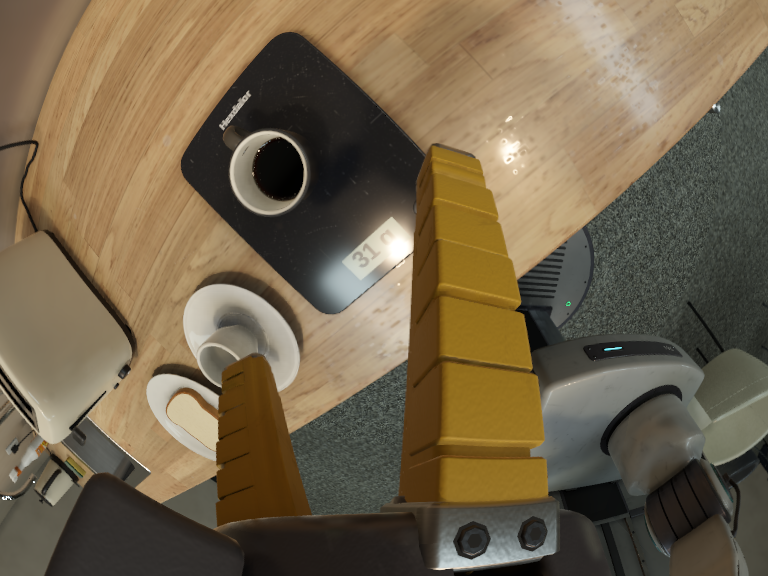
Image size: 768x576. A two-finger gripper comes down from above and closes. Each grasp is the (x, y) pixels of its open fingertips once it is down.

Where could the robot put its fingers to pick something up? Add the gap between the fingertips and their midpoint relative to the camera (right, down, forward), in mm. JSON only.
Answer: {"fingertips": [[274, 117], [296, 220]], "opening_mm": 83, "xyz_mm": [-75, -90, 230]}

